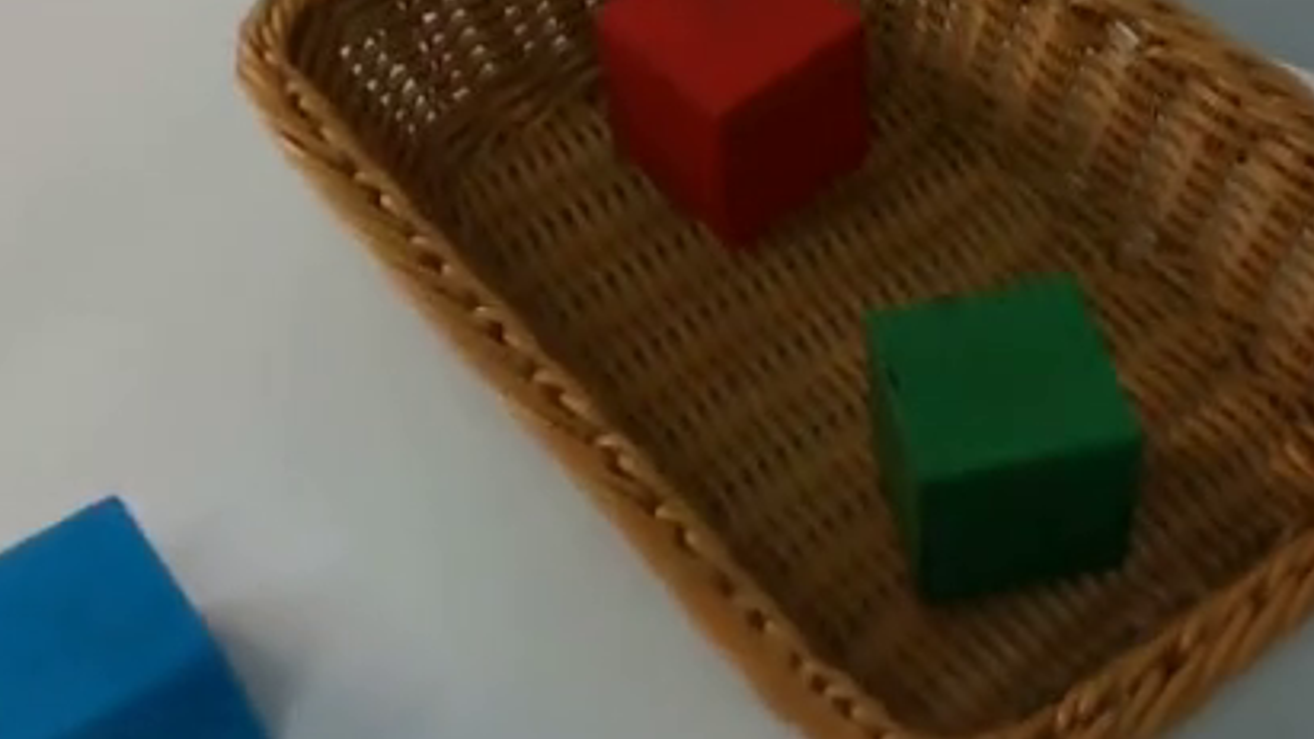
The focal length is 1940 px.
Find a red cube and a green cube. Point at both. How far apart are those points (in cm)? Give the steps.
Red cube: pixel (733, 59), depth: about 47.6 cm
Green cube: pixel (1005, 414), depth: about 41.3 cm
Offset in the image plane: about 10.9 cm
Depth offset = 47.6 - 41.3 = 6.3 cm
Total distance = sqrt(offset in the image plane^2 + depth offset^2) = sqrt(10.9^2 + 6.3^2) = 12.6 cm
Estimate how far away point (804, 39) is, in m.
0.48
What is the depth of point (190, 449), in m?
0.49
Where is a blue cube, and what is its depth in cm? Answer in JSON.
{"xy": [100, 699], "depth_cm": 39.7}
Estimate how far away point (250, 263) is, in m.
0.53
